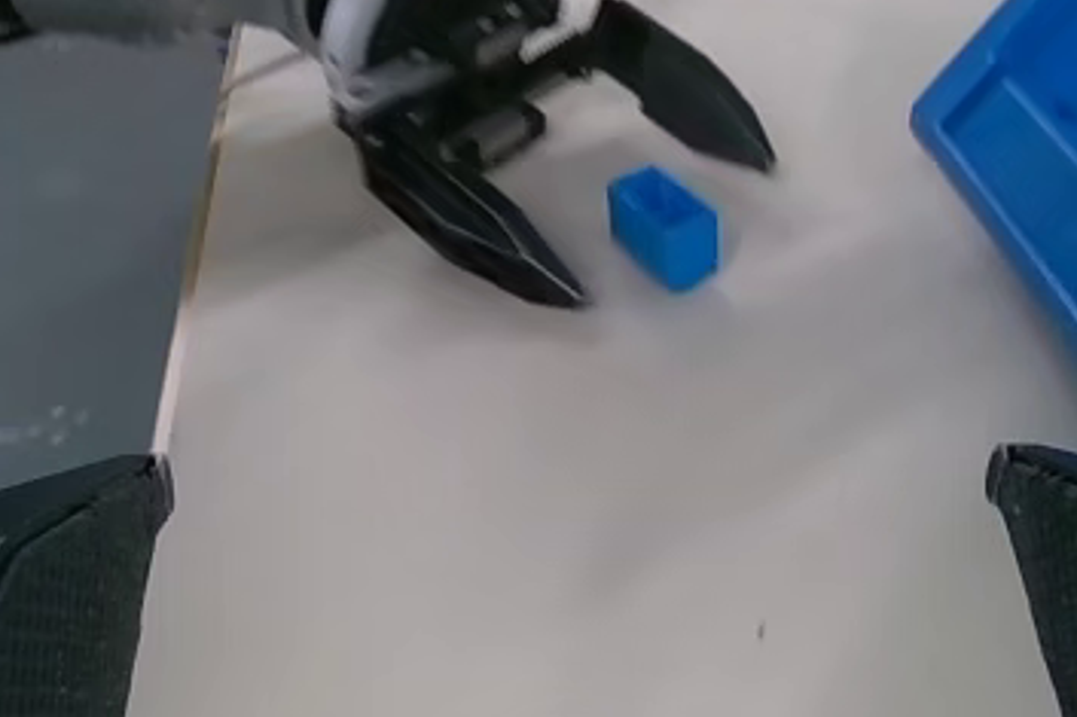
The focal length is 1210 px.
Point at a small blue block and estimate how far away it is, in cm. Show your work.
Pixel: (663, 224)
Edges: (612, 183), (715, 269)
Apparent span = sqrt((715 - 612)^2 + (269 - 183)^2) = 134 px
Physical span: about 3.7 cm
Depth = focal length * physical span / apparent span = 1210 * 3.7 / 134 = 33.4 cm
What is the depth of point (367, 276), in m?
0.369
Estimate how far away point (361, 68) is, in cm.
34.4
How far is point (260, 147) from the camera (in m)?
0.442
